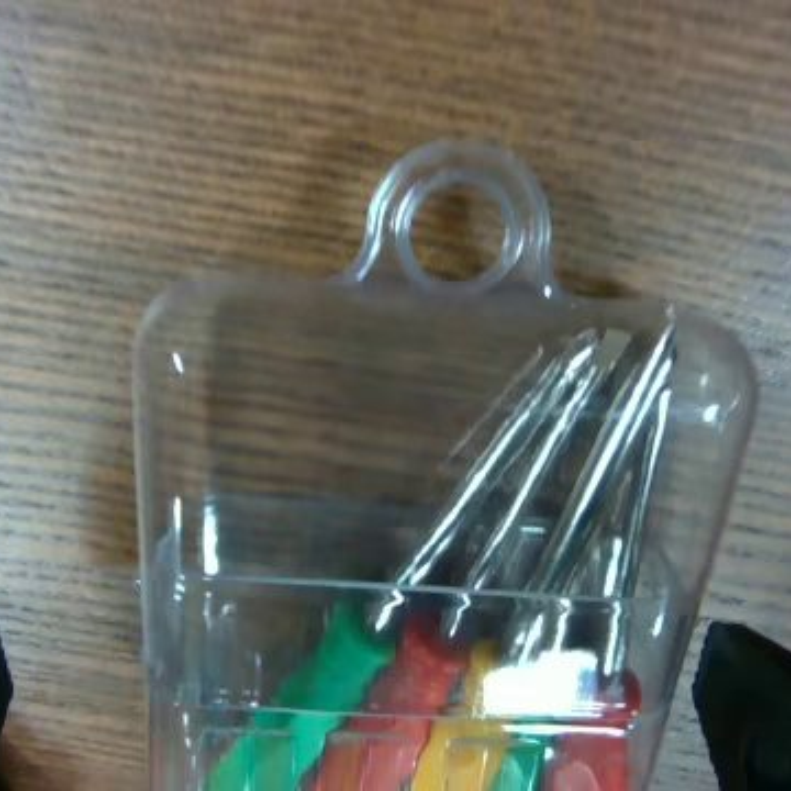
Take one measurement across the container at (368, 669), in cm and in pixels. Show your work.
Actual span ≈ 8.9 cm
Opposite edges: (137, 465), (737, 465)
Apparent span = 737 − 137 = 600 px
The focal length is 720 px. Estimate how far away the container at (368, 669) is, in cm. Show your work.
Depth = focal length × actual span / apparent span = 720 × 8.9 / 600 = 10.7 cm
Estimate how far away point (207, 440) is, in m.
0.104
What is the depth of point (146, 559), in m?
0.110
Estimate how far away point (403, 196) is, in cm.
9.3
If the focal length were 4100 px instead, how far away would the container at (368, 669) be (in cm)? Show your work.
Depth = focal length × actual span / apparent span = 4100 × 8.9 / 600 = 60.8 cm
